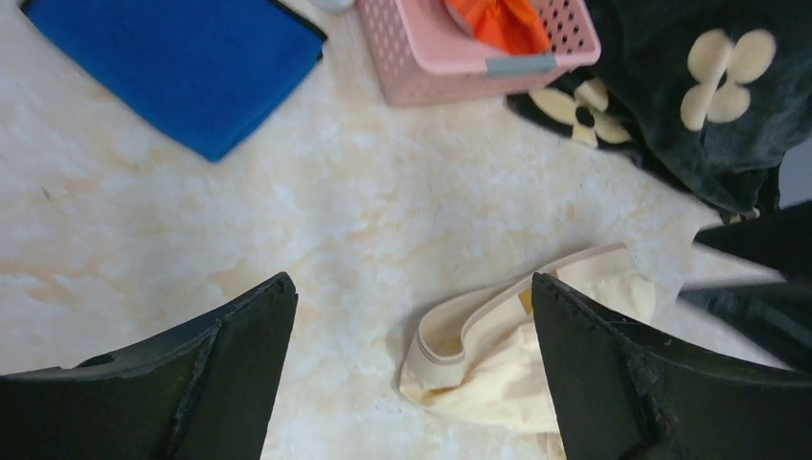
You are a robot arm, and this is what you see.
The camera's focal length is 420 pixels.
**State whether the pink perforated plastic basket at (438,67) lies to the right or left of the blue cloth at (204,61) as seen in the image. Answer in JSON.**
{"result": "right"}

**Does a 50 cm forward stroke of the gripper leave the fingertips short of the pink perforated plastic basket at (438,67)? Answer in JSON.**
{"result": false}

